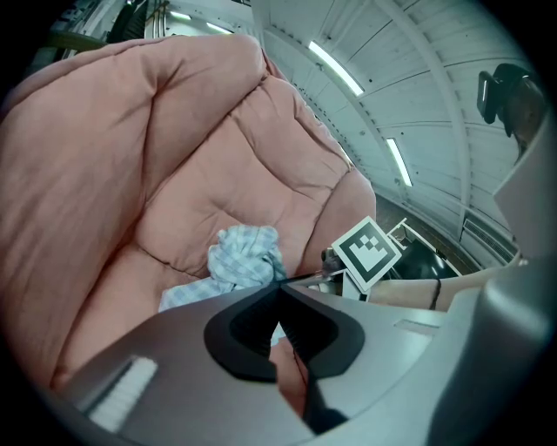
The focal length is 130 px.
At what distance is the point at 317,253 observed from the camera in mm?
337

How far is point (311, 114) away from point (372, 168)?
510.3 centimetres

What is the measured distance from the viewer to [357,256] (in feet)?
0.420

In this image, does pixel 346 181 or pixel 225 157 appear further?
pixel 346 181

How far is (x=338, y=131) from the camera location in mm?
3804

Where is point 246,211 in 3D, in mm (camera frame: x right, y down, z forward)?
(-71, -25, 287)

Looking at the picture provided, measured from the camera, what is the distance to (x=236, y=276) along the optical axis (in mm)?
154

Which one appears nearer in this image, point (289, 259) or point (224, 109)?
point (224, 109)

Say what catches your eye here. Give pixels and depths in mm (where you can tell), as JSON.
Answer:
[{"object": "pink cushion", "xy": [113, 165]}, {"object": "cloth", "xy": [248, 257], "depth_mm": 164}]

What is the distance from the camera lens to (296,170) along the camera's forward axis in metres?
0.324

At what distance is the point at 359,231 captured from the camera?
139 millimetres

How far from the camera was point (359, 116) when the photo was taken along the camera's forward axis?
2.313 m

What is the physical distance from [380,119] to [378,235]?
3620mm

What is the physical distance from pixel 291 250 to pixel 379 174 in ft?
16.894

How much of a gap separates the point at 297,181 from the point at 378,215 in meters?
4.758

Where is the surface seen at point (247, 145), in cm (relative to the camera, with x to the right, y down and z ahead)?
(-6.8, -17.1, 26.2)

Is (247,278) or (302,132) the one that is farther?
(302,132)

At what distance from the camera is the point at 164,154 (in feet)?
0.489
